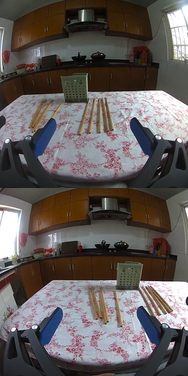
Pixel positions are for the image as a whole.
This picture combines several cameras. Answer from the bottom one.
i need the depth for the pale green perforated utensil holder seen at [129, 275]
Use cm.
42.8 centimetres

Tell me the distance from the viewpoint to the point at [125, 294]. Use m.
0.415 metres

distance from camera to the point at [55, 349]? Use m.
0.156 metres

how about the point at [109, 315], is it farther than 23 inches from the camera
No

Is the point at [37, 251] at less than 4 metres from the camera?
Yes

